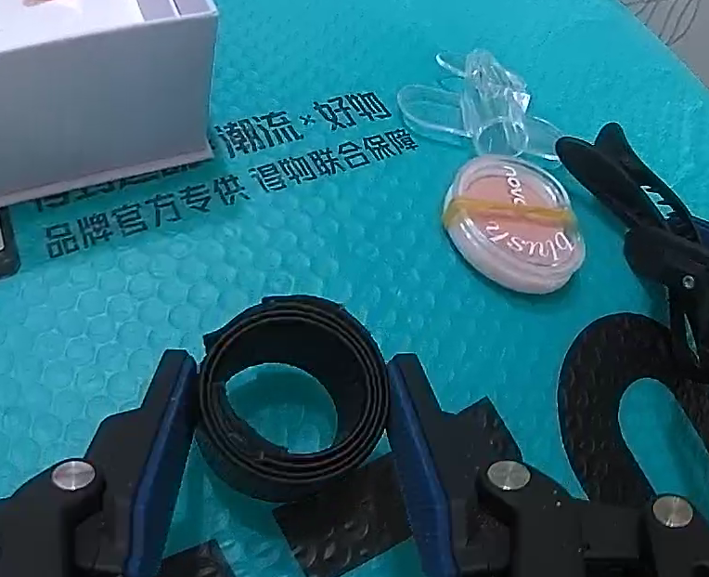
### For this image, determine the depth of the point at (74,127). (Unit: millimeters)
144 mm

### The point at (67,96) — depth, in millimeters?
133 mm

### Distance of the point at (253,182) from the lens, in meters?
0.182 m

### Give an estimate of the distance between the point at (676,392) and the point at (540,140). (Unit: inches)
4.6 in

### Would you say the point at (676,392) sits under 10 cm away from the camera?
No

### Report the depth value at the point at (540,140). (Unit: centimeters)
23.0 cm

